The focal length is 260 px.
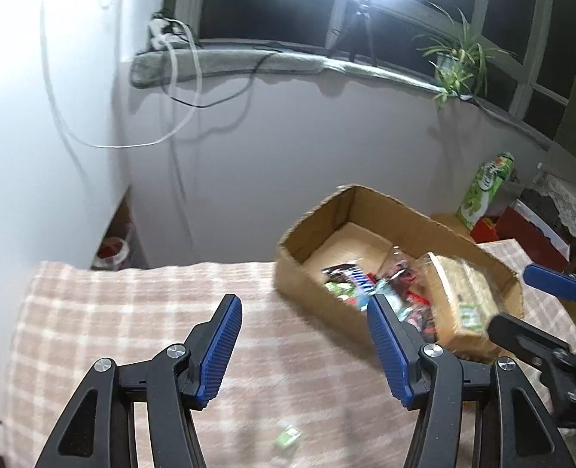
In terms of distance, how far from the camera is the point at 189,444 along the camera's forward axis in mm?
43

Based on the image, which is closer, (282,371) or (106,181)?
(282,371)

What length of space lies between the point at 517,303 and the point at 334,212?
254 mm

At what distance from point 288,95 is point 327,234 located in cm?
36.9

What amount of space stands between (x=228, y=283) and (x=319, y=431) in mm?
169

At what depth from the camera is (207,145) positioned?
579 mm

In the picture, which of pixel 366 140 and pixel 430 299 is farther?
pixel 366 140

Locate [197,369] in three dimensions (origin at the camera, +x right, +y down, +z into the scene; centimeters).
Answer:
(-2.8, 4.2, 7.1)

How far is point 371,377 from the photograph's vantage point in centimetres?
20.5

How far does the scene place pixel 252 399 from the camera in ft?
0.60

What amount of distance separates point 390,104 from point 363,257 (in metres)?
0.47

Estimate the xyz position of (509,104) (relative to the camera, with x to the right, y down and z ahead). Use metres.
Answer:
(1.680, -1.006, 1.304)

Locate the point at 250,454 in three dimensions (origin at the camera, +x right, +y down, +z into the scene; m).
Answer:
(-0.032, 0.167, 0.147)

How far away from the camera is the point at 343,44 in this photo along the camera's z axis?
0.52 metres

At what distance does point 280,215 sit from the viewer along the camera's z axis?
74.7cm

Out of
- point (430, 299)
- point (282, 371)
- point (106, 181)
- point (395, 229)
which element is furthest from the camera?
point (106, 181)

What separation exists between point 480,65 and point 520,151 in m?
0.49

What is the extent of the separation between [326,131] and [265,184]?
20.6 centimetres

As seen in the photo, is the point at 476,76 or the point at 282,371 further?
the point at 476,76

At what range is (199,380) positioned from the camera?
68mm

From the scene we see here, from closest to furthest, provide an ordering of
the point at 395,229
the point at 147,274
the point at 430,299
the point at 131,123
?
the point at 430,299, the point at 147,274, the point at 395,229, the point at 131,123

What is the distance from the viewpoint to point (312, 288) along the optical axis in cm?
21.6

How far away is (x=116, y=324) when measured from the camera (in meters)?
0.21
